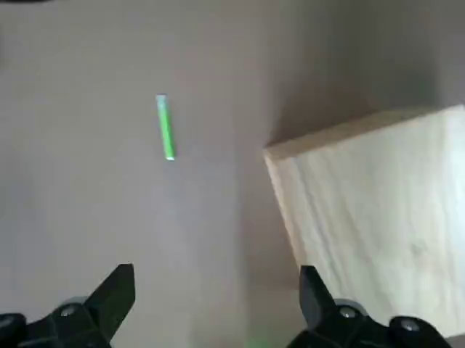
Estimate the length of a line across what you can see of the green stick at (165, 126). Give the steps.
Physical size ≈ 13.5 cm
Edges: (161, 94), (170, 160)
Size in the image = √((170 - 161)² + (160 - 94)²) = 67 px
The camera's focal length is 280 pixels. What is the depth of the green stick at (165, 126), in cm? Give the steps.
Depth = focal length · physical size / size in the image = 280 · 13.5 / 67 = 56.4 cm
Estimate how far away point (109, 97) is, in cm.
57.0
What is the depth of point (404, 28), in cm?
53.8
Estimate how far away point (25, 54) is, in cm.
55.7
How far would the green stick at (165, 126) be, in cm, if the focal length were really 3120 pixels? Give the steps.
Depth = focal length · physical size / size in the image = 3120 · 13.5 / 67 = 628.7 cm
